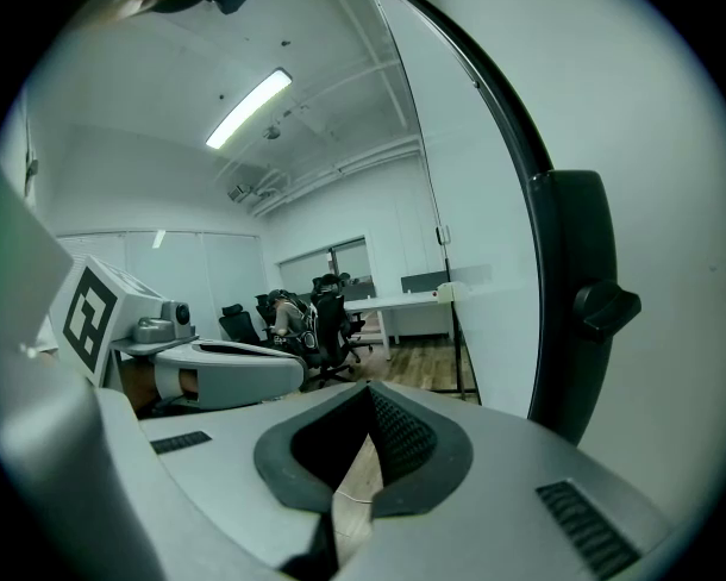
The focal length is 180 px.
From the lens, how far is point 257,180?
10.089 feet

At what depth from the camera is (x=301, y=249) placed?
3337 millimetres

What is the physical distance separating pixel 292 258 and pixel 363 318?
187.6cm

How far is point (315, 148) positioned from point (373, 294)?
276.9 centimetres

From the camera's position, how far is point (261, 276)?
10.891 feet

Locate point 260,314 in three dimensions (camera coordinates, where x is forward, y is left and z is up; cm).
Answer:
(314.6, 195.7, -46.4)

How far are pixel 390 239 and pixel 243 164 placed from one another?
312.1 centimetres

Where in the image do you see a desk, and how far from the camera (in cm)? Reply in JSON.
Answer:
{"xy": [408, 303], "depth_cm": 205.1}

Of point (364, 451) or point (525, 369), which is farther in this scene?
point (364, 451)

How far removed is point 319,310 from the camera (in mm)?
1533

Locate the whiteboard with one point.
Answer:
(498, 307)

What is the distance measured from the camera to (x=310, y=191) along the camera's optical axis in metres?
2.836

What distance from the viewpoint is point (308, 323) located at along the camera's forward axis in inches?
68.66

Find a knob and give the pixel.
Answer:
[606, 305]

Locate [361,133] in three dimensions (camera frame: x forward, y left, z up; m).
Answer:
(2.431, 0.037, 2.603)

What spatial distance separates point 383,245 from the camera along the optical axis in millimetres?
2699

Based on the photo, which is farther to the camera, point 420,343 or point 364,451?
point 420,343

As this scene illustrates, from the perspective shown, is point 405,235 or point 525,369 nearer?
point 525,369

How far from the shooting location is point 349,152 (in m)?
2.522

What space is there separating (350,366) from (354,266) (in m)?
1.605
